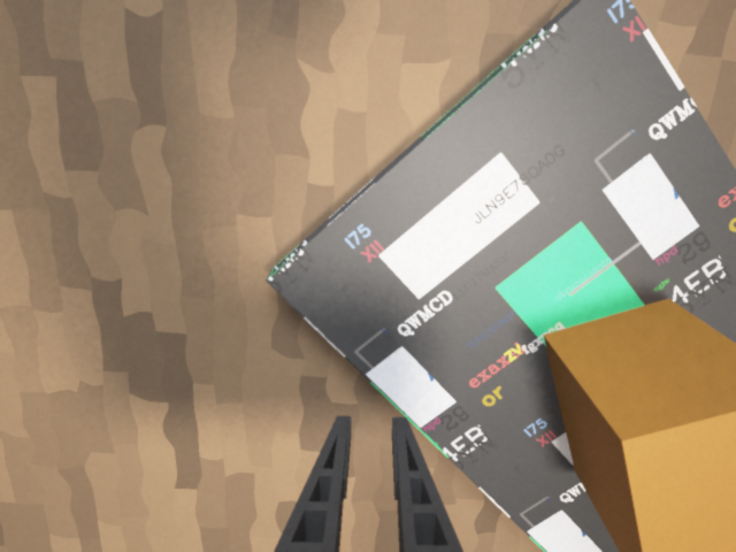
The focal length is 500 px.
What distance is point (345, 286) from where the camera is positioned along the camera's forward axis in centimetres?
16.2

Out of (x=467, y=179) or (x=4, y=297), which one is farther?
(x=4, y=297)

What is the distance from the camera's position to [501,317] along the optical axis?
0.17 m

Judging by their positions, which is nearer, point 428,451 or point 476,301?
point 476,301

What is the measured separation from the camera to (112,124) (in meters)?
0.15

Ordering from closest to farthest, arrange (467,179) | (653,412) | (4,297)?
1. (653,412)
2. (467,179)
3. (4,297)

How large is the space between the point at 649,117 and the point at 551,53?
0.04 metres

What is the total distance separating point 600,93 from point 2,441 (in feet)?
0.81

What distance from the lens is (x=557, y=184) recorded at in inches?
5.95

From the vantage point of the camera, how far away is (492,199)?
15.3 centimetres

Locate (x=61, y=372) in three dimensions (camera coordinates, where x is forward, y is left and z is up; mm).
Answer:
(185, 114, -36)

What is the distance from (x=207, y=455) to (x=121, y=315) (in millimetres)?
66

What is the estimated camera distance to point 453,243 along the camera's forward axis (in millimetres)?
157

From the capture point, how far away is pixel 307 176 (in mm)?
161

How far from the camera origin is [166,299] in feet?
0.58

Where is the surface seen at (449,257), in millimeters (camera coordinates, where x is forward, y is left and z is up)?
(159, -26, 6)

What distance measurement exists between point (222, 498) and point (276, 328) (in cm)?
8.2
